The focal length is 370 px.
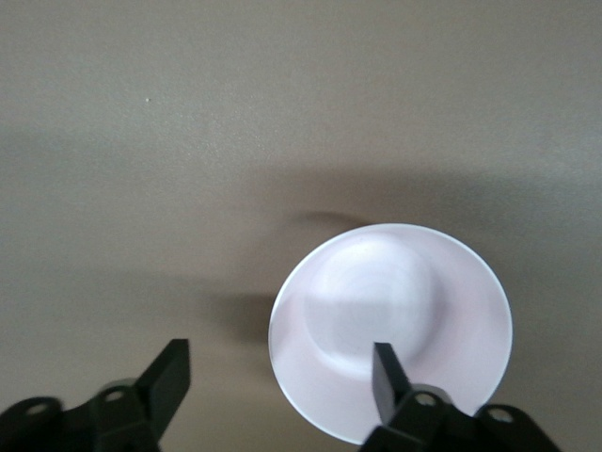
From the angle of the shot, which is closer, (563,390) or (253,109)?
(253,109)

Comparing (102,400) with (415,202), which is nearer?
(102,400)

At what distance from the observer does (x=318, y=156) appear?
206 millimetres

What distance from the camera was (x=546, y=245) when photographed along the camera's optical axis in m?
0.21

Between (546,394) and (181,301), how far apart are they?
0.780 ft

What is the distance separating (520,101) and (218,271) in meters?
0.20

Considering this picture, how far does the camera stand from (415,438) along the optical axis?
0.09 metres

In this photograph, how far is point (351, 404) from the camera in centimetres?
21.2

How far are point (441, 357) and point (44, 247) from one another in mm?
247

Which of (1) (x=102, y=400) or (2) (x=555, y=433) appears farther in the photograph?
(2) (x=555, y=433)

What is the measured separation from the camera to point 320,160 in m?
0.21

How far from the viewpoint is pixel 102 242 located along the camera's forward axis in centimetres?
21.7

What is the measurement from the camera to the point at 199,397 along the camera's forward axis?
9.23 inches

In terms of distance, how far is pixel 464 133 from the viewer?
0.20 meters

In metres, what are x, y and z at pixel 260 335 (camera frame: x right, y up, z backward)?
(-0.027, -0.066, -0.226)

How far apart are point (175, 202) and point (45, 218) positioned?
0.08 meters

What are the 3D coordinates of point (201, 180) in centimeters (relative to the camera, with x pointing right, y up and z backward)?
(-5.9, 2.9, -20.9)

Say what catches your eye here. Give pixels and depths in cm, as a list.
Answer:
- pink bowl (390, 330): 22.3 cm
